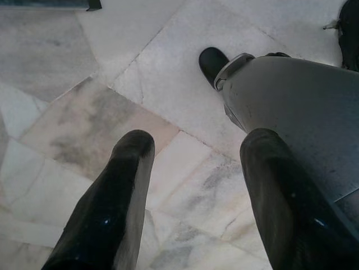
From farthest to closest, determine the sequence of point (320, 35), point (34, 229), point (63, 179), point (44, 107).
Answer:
point (34, 229) → point (63, 179) → point (44, 107) → point (320, 35)

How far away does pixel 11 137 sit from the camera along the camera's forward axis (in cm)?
64.1

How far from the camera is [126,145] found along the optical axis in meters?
0.085

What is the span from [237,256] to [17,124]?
0.803 metres

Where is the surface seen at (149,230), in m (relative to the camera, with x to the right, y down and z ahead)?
(-0.104, 0.309, 0.730)

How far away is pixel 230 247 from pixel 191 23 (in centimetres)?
68.7

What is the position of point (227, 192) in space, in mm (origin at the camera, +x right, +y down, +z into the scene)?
(139, 169, 673)

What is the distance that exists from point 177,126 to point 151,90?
0.380 ft

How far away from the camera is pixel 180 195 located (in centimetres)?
68.1

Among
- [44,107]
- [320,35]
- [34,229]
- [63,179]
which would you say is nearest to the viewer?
[320,35]

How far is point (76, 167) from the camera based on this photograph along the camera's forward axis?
0.658 m

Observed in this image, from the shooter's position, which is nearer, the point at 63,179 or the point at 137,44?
the point at 137,44

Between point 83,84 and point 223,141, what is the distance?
39.8 centimetres

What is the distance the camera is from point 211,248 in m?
0.754

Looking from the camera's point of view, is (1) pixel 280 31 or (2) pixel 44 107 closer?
(1) pixel 280 31

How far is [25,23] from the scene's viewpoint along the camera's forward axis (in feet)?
1.742

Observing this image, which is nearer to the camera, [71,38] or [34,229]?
[71,38]

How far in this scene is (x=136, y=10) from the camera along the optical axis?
514 mm

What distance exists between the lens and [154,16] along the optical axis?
20.43 inches

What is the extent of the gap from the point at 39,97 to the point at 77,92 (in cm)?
10.8

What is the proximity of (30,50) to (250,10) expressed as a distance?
542mm

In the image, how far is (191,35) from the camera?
0.534m

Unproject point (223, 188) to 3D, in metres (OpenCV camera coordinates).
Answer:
(0.125, 0.158, 0.670)
